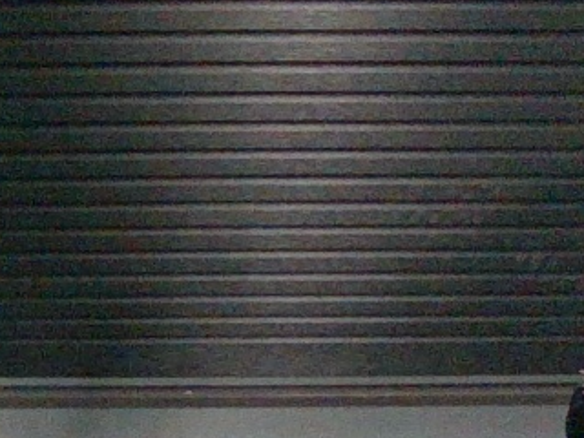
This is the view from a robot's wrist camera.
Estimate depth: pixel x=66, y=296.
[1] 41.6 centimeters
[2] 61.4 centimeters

2

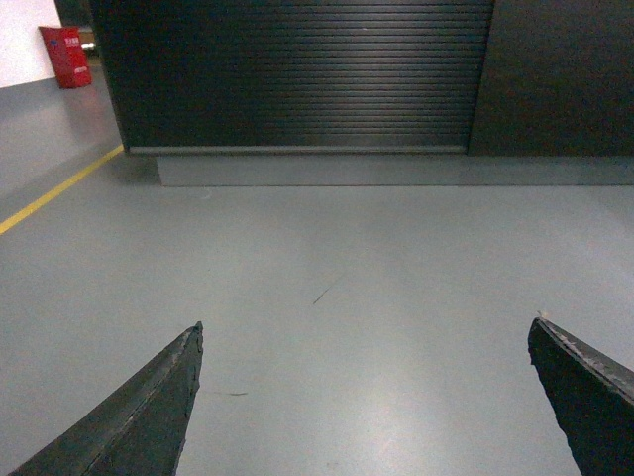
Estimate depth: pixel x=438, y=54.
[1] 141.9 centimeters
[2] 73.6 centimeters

1

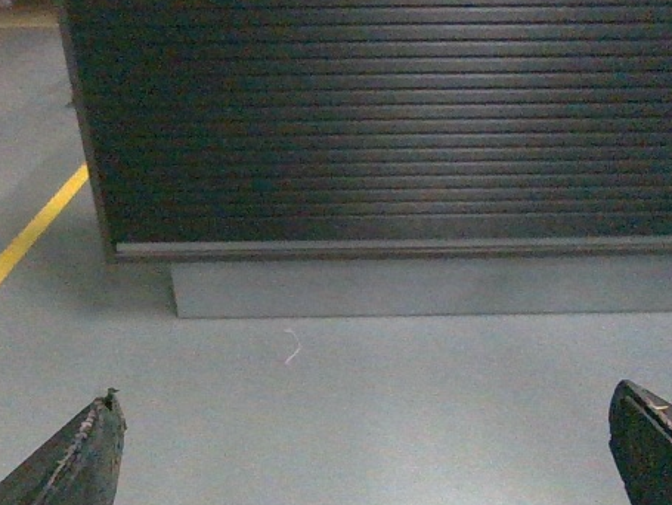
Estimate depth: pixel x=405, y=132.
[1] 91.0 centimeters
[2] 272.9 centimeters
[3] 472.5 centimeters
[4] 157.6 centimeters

1

